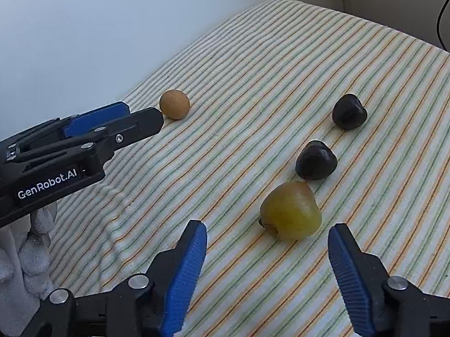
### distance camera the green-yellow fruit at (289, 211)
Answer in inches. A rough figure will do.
Roughly 5 inches.

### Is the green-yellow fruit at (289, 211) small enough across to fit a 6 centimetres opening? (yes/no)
Yes

